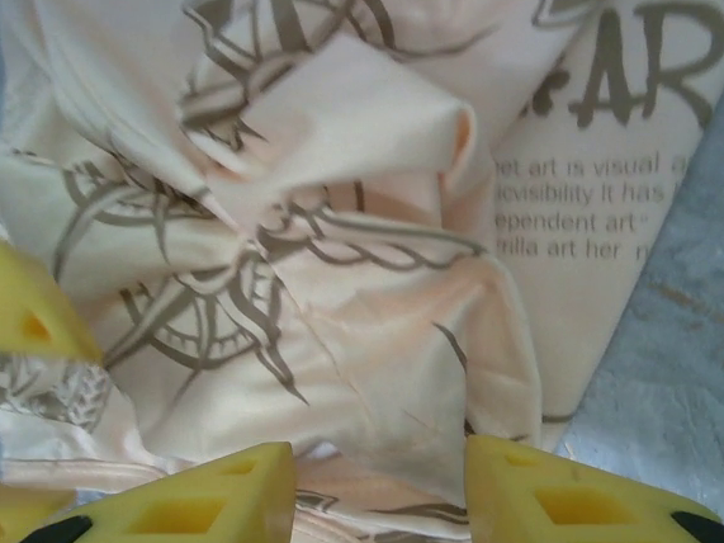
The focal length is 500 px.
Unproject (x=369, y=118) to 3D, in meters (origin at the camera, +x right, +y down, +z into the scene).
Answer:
(0.002, -0.034, 0.111)

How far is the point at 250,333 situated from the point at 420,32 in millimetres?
99

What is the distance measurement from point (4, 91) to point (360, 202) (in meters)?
0.232

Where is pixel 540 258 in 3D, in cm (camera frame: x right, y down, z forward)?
(4.8, -0.4, 13.3)

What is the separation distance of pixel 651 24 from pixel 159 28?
0.488ft

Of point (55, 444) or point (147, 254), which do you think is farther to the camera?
point (55, 444)

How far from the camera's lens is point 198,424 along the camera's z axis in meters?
0.132

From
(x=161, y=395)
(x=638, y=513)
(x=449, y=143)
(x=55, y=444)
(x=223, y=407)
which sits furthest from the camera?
(x=55, y=444)

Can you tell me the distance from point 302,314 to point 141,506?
2.58 inches

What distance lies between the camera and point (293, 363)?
125 millimetres

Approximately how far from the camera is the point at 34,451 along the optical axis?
0.229m

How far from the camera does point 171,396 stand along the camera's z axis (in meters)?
0.146

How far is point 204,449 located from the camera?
5.05 inches

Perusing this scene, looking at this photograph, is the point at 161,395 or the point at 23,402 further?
the point at 23,402

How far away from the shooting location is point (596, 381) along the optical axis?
12.7cm

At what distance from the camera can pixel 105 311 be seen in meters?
0.162

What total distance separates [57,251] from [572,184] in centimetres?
15.7

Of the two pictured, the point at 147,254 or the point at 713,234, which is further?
the point at 147,254

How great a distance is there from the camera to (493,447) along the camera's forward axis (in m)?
0.084

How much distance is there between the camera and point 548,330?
0.132m

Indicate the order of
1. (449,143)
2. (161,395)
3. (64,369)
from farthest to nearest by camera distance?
(64,369) > (161,395) > (449,143)

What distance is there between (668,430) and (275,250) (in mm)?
109

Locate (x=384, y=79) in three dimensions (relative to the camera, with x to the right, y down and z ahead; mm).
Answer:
(5, -44, 113)
